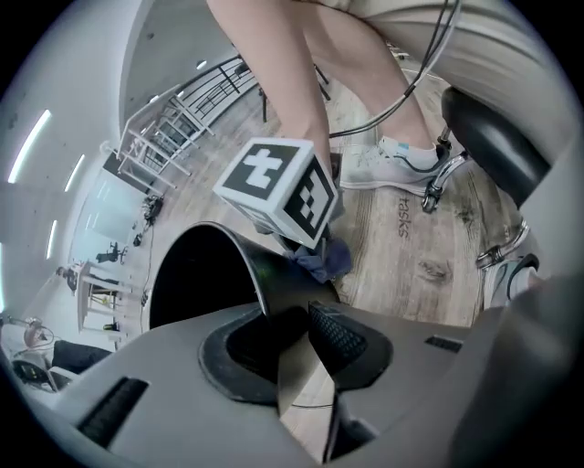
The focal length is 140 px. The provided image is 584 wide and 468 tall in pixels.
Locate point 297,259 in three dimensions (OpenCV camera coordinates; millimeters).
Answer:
(6, 38, 204)

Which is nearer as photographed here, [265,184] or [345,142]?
[265,184]

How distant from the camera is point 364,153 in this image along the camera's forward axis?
0.939ft

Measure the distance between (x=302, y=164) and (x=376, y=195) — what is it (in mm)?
310

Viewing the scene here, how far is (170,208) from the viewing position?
3.524 feet

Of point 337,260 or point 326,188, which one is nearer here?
point 326,188

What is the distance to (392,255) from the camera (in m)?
0.253

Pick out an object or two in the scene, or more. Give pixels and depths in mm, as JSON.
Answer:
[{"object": "cloth", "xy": [325, 260], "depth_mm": 214}]

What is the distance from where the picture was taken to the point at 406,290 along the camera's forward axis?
0.217 m

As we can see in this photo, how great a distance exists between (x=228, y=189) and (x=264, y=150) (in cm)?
4.3

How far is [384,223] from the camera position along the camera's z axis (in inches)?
11.14

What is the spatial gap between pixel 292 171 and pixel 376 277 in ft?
0.898

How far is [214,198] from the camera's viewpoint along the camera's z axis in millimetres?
666

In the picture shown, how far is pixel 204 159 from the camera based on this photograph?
1.096 metres

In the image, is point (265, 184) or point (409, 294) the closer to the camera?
point (265, 184)

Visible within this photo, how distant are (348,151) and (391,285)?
419 millimetres

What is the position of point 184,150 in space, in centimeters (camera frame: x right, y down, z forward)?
(-230.4, -177.9, 222.1)

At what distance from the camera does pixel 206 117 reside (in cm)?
192.9
